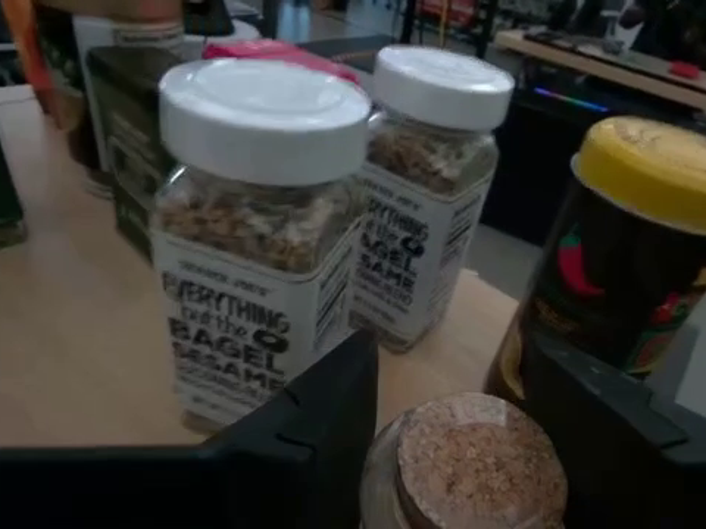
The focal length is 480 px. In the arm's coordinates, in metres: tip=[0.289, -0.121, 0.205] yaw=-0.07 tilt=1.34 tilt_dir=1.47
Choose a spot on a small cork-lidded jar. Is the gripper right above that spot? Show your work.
Small cork-lidded jar: at (468, 463)
Going straight down, the gripper lands at: (405, 510)
Error right in the image ≈ -0.002 m
Error up in the image ≈ -0.035 m, after correcting for the viewing angle (in raw pixels, the point is above the landing spot)
Image right, in the arm's axes = (cos(yaw), sin(yaw)) = (cos(-0.07), sin(-0.07)) = (0.998, -0.070)
Image up, in the arm's axes = (-sin(yaw), cos(yaw)) = (0.070, 0.998)
Move = error right * image right + error up * image up = -0.002 * (0.998, -0.070) + (-0.035) * (0.070, 0.998) = (-0.004, -0.035) m
Goal = tip + move = (0.289, -0.121) + (-0.004, -0.035) = (0.285, -0.156) m
Length of the move = sqrt((-0.004)^2 + (-0.035)^2) = 0.035 m
Lined up (within 0.02 m)? 0.035 >= 0.02, so no
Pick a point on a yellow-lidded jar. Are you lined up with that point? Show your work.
Yellow-lidded jar: at (652, 265)
Going straight down, the gripper lands at: (405, 510)
Error right in the image ≈ 0.054 m
Error up in the image ≈ 0.026 m
Image right, in the arm's axes = (cos(yaw), sin(yaw)) = (cos(-0.07), sin(-0.07)) = (0.998, -0.070)
Image up, in the arm's axes = (-sin(yaw), cos(yaw)) = (0.070, 0.998)
Move = error right * image right + error up * image up = 0.054 * (0.998, -0.070) + 0.026 * (0.070, 0.998) = (0.056, 0.022) m
Goal = tip + move = (0.289, -0.121) + (0.056, 0.022) = (0.345, -0.099) m
Length of the move = sqrt(0.056^2 + 0.022^2) = 0.060 m
Lined up (within 0.02 m)? 0.060 >= 0.02, so no
